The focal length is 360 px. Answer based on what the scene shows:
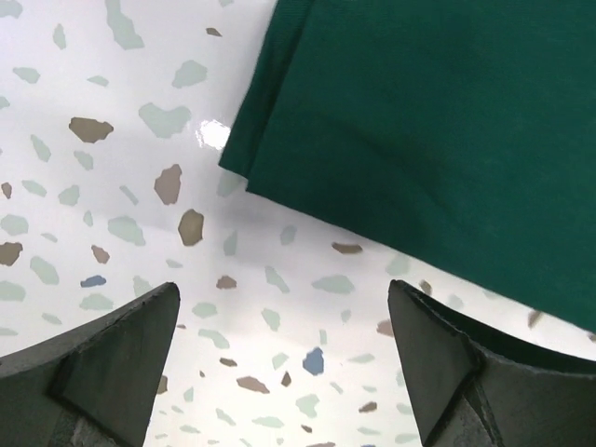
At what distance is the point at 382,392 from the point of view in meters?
0.214

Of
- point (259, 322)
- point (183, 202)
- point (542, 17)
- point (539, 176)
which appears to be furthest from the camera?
point (259, 322)

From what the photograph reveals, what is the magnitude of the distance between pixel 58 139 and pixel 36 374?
0.423ft

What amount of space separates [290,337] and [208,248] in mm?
68

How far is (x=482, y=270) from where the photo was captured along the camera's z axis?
0.165 meters

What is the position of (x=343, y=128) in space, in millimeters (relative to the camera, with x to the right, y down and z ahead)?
(15, -39, 142)

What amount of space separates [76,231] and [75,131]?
0.052 metres

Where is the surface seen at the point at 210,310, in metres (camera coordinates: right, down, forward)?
(-0.051, 0.046, 0.198)

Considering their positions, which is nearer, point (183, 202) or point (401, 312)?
point (401, 312)

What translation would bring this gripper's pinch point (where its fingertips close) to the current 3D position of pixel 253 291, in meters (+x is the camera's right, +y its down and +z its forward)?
(-0.018, 0.010, 0.041)

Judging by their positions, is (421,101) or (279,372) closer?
(421,101)

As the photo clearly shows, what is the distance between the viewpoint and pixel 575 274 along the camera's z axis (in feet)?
0.530

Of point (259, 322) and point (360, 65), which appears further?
point (259, 322)

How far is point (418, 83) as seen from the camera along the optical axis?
0.132 meters

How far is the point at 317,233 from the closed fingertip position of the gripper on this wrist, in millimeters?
34

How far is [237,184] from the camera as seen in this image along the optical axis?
0.163m

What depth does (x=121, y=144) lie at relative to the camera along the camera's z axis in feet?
0.521

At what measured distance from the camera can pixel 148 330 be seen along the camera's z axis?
0.117 meters

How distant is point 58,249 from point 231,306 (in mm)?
95

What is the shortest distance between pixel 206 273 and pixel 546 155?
0.526 ft

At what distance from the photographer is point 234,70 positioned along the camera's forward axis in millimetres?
140

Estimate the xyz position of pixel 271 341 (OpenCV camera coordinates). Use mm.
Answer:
(-18, 64, 204)

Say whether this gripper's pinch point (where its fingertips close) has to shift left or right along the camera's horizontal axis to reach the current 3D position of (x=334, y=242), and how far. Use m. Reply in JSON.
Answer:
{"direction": "right", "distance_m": 0.023}

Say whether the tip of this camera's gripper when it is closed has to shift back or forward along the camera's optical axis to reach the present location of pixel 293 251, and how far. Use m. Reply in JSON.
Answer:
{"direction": "forward", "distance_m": 0.028}

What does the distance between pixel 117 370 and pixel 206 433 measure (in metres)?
0.186

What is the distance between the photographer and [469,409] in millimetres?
79

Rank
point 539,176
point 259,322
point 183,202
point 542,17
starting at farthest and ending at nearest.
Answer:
point 259,322, point 183,202, point 539,176, point 542,17
